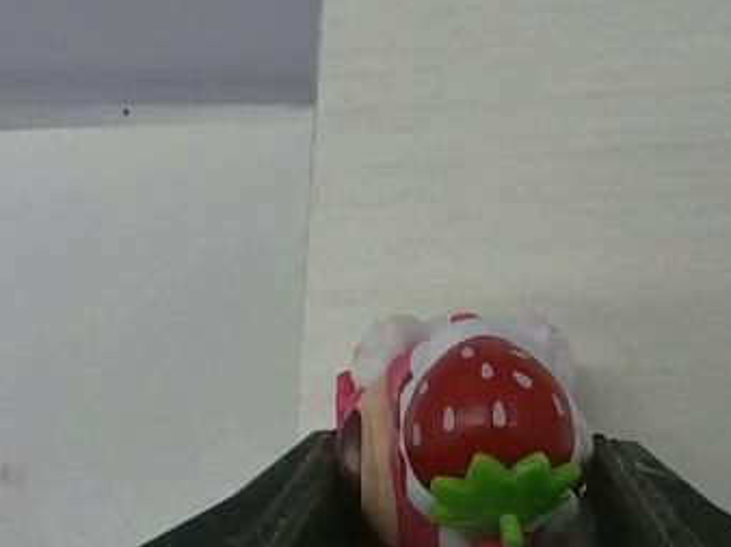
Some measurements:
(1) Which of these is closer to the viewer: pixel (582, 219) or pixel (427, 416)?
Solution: pixel (427, 416)
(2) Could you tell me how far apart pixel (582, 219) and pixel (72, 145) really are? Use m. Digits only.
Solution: 0.555
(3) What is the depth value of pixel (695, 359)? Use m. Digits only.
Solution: 0.167
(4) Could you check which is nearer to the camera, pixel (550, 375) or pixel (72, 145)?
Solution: pixel (550, 375)
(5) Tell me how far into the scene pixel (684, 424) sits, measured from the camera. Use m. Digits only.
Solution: 0.163
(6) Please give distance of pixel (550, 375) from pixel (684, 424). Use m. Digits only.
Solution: 0.059
